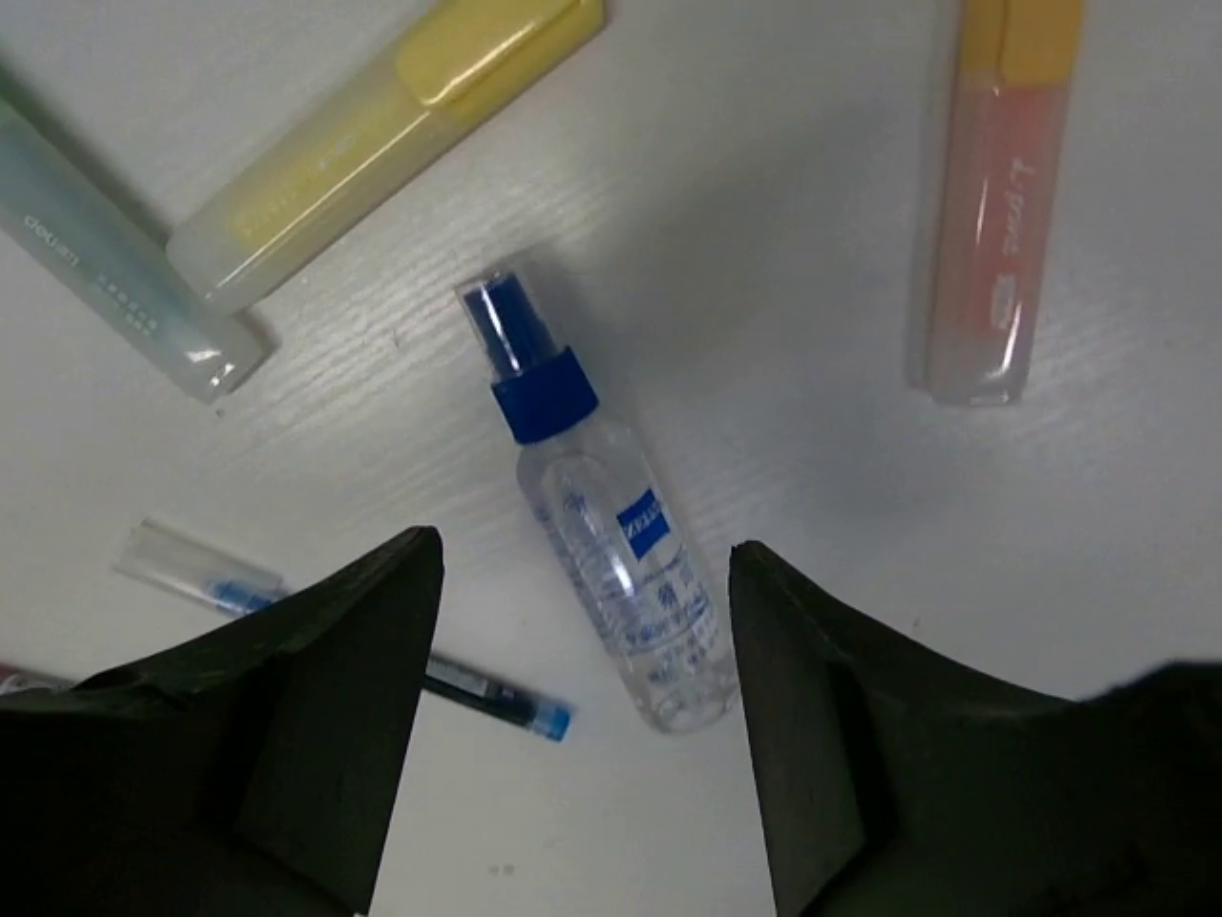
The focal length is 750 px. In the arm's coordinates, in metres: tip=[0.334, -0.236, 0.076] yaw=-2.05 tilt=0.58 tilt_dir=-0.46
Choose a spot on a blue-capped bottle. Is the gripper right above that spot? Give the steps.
Blue-capped bottle: pixel (608, 554)
Spot straight below the gripper: (587, 494)
Gap right in the picture ≈ 0.005 m
Gap up in the picture ≈ -0.016 m
Picture right, in the arm's axes = (cos(yaw), sin(yaw)) = (cos(-2.05), sin(-2.05)) = (-0.461, -0.887)
Picture up, in the arm's axes = (-sin(yaw), cos(yaw)) = (0.887, -0.461)
Move = gap right * picture right + gap up * picture up = 0.005 * (-0.461, -0.887) + (-0.016) * (0.887, -0.461) = (-0.016, 0.003) m
Target = tip + move = (0.334, -0.236) + (-0.016, 0.003) = (0.318, -0.233) m
Distance to move = sqrt((-0.016)^2 + 0.003^2) = 0.016 m
Lined up (within 0.02 m)? 0.016 < 0.02, so yes
